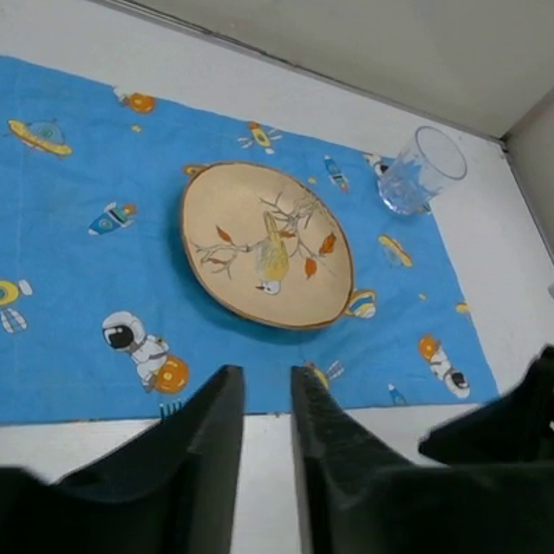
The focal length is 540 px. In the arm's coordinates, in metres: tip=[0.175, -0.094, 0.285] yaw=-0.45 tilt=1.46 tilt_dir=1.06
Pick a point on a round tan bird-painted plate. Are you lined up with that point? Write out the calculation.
Round tan bird-painted plate: at (267, 249)
Going straight down, the gripper lands at: (78, 539)
Error right in the picture: about 0.134 m
Error up in the picture: about 0.289 m
Picture right, in the arm's axes = (cos(yaw), sin(yaw)) = (cos(-0.45), sin(-0.45)) = (0.900, -0.435)
Picture up, in the arm's axes = (-sin(yaw), cos(yaw)) = (0.435, 0.900)
Move = error right * picture right + error up * picture up = 0.134 * (0.900, -0.435) + 0.289 * (0.435, 0.900) = (0.246, 0.202) m
New position = tip + move = (0.175, -0.094) + (0.246, 0.202) = (0.421, 0.108) m
Distance to move = sqrt(0.246^2 + 0.202^2) = 0.318 m
Lined up (within 0.02 m)? 0.318 >= 0.02, so no
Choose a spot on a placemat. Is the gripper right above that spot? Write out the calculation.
Placemat: at (89, 162)
Going straight down, the gripper lands at: (78, 539)
Error right in the picture: about -0.053 m, ignoring height (the point only appears right of the landing spot because of the viewpoint)
Error up in the picture: about 0.328 m
Picture right, in the arm's axes = (cos(yaw), sin(yaw)) = (cos(-0.45), sin(-0.45)) = (0.900, -0.435)
Picture up, in the arm's axes = (-sin(yaw), cos(yaw)) = (0.435, 0.900)
Move = error right * picture right + error up * picture up = -0.053 * (0.900, -0.435) + 0.328 * (0.435, 0.900) = (0.095, 0.318) m
New position = tip + move = (0.175, -0.094) + (0.095, 0.318) = (0.270, 0.224) m
Distance to move = sqrt(0.095^2 + 0.318^2) = 0.332 m
Lined up (within 0.02 m)? 0.332 >= 0.02, so no
